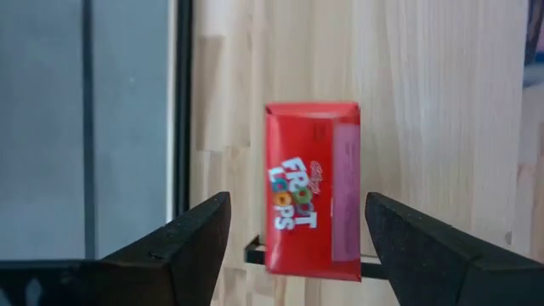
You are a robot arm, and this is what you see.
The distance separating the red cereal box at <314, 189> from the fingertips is 0.008 m.
